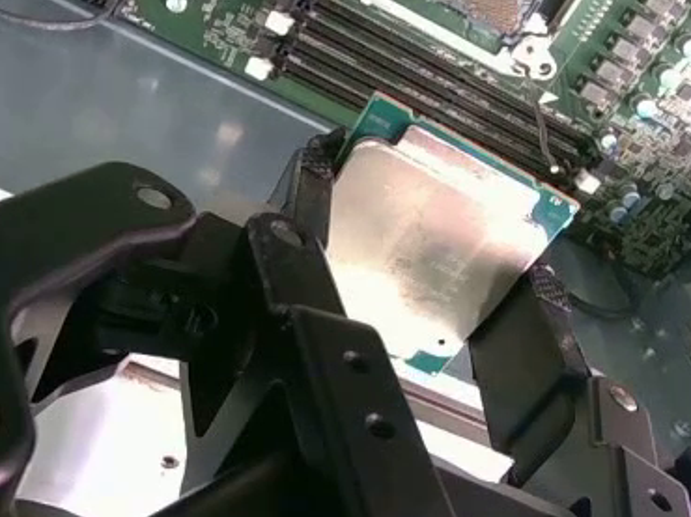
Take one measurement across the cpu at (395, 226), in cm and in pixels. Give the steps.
Actual size ≈ 4.3 cm
Edge pixels: (332, 189), (505, 292)
Apparent size = √((505 − 332)² + (292 − 189)²) = 201 px
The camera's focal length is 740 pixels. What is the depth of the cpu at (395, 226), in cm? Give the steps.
Depth = focal length × actual size ÷ apparent size = 740 × 4.3 ÷ 201 = 15.8 cm
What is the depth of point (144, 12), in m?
0.300
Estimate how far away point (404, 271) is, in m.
0.153
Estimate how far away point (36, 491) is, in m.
0.375
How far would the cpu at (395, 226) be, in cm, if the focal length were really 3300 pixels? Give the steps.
Depth = focal length × actual size ÷ apparent size = 3300 × 4.3 ÷ 201 = 70.6 cm
